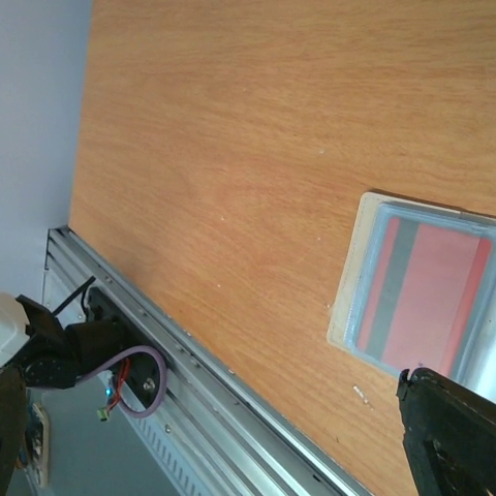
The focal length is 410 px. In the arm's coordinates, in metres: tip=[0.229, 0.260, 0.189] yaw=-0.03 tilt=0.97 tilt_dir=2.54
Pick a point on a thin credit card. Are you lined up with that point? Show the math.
Thin credit card: pixel (431, 266)
Where the gripper would land if lowered vertically: (478, 315)
Offset right in the picture ≈ -0.022 m
Offset up in the picture ≈ 0.024 m
Picture right, in the arm's axes = (cos(yaw), sin(yaw)) = (cos(-0.03), sin(-0.03)) = (1.000, -0.030)
Picture up, in the arm's axes = (-sin(yaw), cos(yaw)) = (0.030, 1.000)
Move = offset right × picture right + offset up × picture up = -0.022 × (1.000, -0.030) + 0.024 × (0.030, 1.000) = (-0.021, 0.025) m
Goal = tip + move = (0.229, 0.260) + (-0.021, 0.025) = (0.208, 0.285) m
Distance to move = √((-0.021)² + 0.025²) = 0.033 m
Lined up (within 0.02 m)? 0.033 ≥ 0.02, so no
